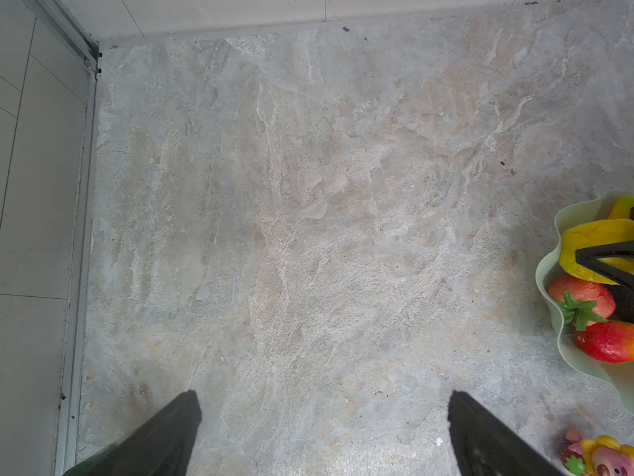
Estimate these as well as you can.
So is the marble closer to the fingertips, or the lumpy yellow plastic fruit seen at column 604, row 232?
Of the lumpy yellow plastic fruit seen at column 604, row 232 and the marble, the fingertips are closer to the marble.

